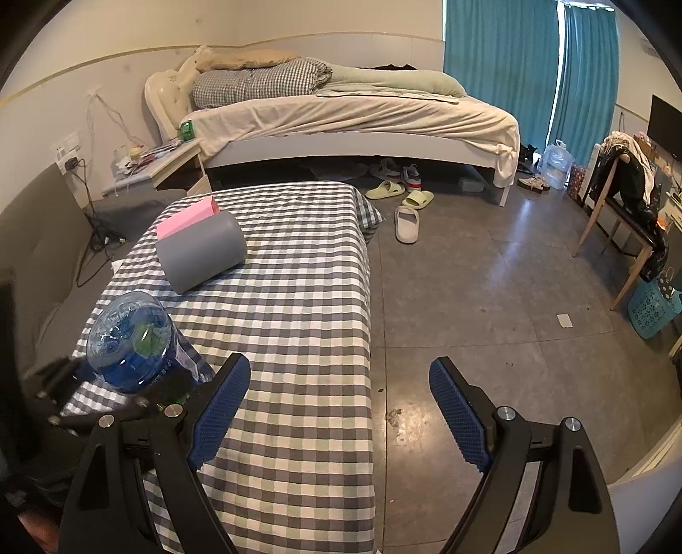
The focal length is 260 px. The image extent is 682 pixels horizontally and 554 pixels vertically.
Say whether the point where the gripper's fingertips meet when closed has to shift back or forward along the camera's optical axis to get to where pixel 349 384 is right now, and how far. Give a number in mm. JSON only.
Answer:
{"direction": "forward", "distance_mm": 78}

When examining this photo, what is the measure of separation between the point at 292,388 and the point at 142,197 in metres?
0.89

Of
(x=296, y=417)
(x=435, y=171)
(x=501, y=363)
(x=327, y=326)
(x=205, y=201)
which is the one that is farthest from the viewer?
(x=435, y=171)

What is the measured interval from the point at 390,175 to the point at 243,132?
0.90m

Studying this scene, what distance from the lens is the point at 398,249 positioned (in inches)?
43.93

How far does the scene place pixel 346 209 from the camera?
39.6cm

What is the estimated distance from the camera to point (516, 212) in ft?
4.45

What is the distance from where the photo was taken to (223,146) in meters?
1.21

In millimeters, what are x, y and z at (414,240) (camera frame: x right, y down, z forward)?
(331, -205, 1138)

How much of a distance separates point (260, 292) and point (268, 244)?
3.41 inches

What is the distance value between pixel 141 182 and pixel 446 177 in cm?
177.9

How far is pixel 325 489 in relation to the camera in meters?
0.15

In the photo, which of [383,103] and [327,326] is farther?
[383,103]

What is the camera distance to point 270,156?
1270 millimetres

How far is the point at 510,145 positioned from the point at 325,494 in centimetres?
164.2

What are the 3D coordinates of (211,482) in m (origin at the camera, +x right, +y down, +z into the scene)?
(-0.101, 0.154, 0.144)

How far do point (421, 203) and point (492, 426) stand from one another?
4.642 ft

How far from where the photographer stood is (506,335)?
0.79 metres

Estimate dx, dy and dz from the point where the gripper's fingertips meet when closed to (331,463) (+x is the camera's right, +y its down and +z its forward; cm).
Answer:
(-0.7, 9.4, 3.3)

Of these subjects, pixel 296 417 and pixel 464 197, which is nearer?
pixel 296 417

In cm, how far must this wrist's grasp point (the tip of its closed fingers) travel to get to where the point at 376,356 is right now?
68.1

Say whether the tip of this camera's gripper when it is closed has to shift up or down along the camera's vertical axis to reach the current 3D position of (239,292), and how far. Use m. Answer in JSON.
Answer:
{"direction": "up", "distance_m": 0.029}

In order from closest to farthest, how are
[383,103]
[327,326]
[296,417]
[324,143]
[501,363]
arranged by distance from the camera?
1. [296,417]
2. [327,326]
3. [501,363]
4. [383,103]
5. [324,143]

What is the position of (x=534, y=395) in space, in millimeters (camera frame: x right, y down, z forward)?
(623, 352, 619)

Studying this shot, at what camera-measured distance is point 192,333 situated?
24.5 centimetres

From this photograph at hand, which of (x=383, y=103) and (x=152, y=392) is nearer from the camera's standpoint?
(x=152, y=392)

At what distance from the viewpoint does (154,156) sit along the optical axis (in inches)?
36.68
